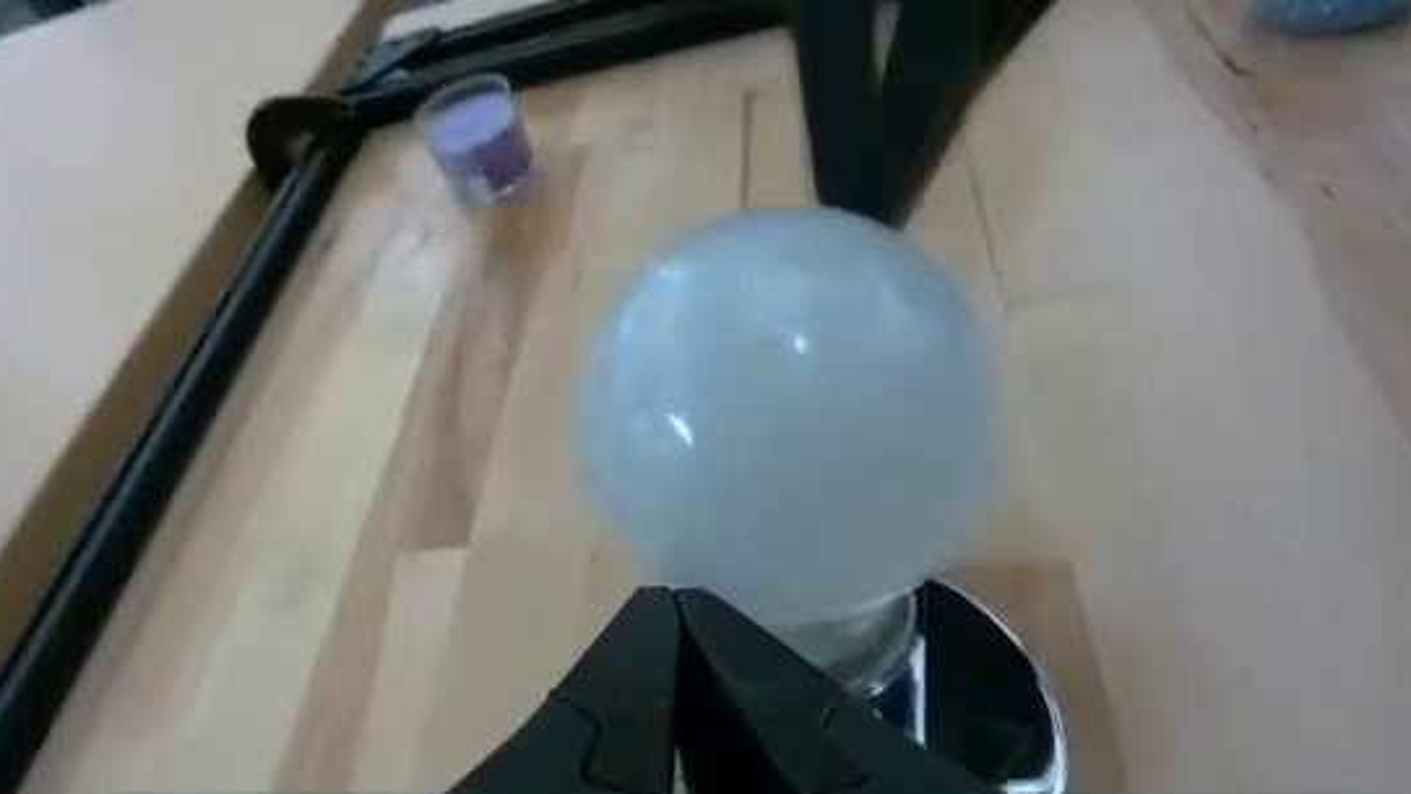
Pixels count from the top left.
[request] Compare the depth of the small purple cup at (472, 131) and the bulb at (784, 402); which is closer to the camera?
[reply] The bulb
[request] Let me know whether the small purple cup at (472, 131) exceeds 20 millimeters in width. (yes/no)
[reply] Yes
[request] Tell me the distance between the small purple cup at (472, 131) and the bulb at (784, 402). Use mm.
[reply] 355 millimeters
